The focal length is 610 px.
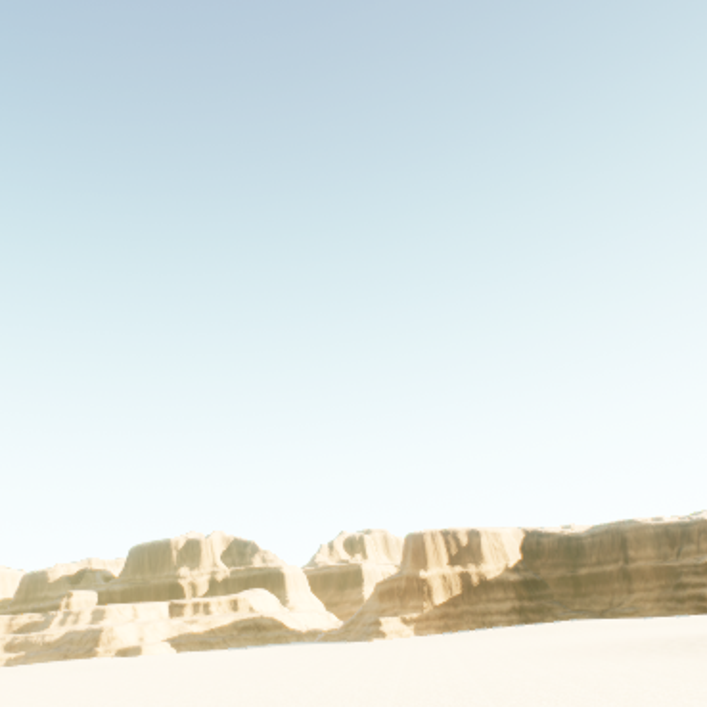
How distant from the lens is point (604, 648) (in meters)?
41.7

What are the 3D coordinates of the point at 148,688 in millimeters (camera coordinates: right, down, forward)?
(-13237, 21887, 35236)

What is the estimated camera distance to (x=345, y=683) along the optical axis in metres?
30.8

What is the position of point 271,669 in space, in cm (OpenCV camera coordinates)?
(-648, 2513, 4400)

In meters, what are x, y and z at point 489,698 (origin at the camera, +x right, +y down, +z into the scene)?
(5.15, 13.40, 22.14)

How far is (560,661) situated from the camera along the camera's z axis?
34352mm

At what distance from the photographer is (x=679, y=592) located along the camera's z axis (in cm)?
7927

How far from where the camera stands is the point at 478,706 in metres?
20.5

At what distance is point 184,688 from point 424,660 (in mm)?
18095

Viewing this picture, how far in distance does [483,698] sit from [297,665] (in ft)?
93.3

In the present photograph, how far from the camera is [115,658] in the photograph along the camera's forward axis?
71.1 metres

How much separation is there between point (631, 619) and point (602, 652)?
39.6m

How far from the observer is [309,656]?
191ft

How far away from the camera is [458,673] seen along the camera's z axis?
31.8m

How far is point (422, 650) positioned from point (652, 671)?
102 feet

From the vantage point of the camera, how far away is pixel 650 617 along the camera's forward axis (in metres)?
74.6
